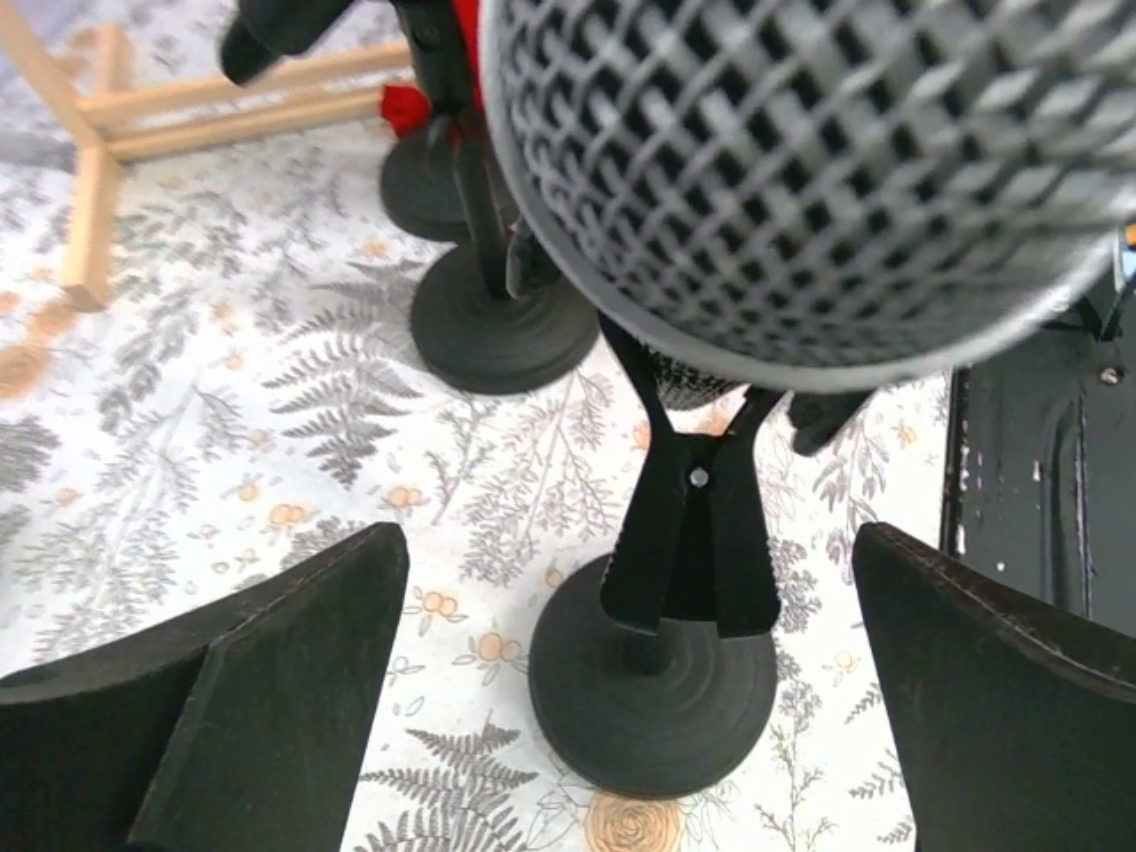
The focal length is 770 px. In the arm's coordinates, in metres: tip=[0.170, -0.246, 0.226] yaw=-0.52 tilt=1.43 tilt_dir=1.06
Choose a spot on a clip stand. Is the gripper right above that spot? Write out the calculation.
Clip stand: at (655, 661)
Going straight down, the gripper lands at: (652, 730)
Offset right in the image ≈ 0.002 m
Offset up in the image ≈ 0.027 m
Image right, in the arm's axes = (cos(yaw), sin(yaw)) = (cos(-0.52), sin(-0.52)) = (0.868, -0.497)
Image up, in the arm's axes = (-sin(yaw), cos(yaw)) = (0.497, 0.868)
Move = offset right × image right + offset up × image up = 0.002 × (0.868, -0.497) + 0.027 × (0.497, 0.868) = (0.015, 0.022) m
Target = tip + move = (0.170, -0.246) + (0.015, 0.022) = (0.185, -0.224) m
Distance to move = √(0.015² + 0.022²) = 0.027 m
Lined up (within 0.02 m)? 0.027 ≥ 0.02, so no
